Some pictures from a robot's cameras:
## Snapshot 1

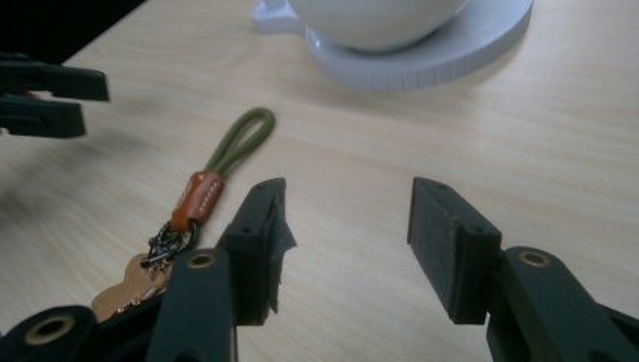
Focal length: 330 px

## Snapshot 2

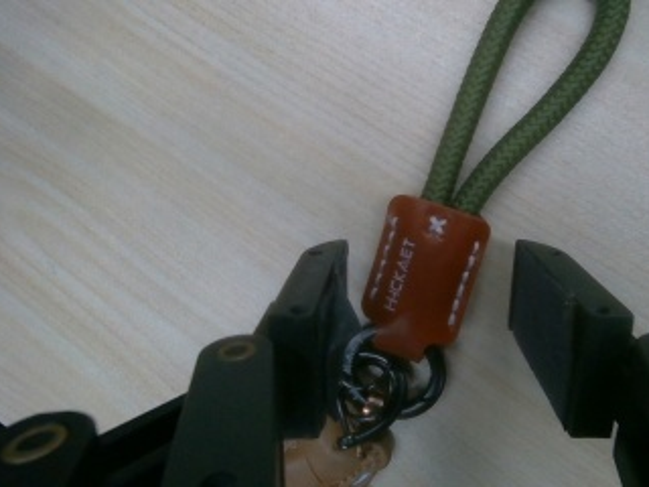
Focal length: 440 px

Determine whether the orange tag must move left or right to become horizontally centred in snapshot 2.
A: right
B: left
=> B
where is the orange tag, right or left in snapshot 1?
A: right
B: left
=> B
